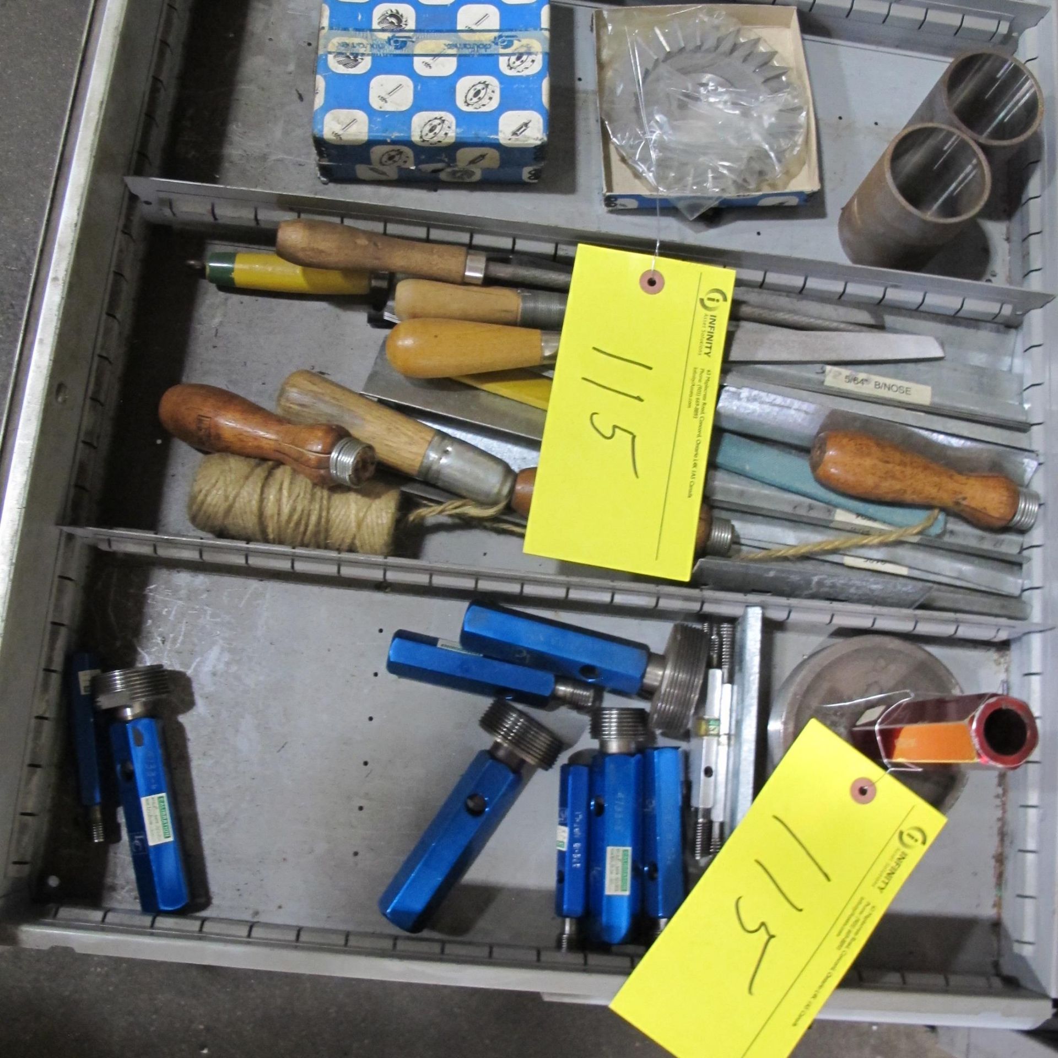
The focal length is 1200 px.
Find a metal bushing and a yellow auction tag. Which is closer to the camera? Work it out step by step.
Metal bushing: at (915, 198), depth ~ 65.5 cm
Yellow auction tag: at (630, 414), depth ~ 59.4 cm
Compare the depths: 59.4 < 65.5
Closer: yellow auction tag
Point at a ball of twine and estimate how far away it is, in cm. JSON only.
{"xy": [291, 508], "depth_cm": 59.1}
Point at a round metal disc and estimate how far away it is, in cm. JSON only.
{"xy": [859, 683], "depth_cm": 61.9}
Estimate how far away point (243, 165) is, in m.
0.65
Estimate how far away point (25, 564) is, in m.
0.56
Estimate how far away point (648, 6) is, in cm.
66.0
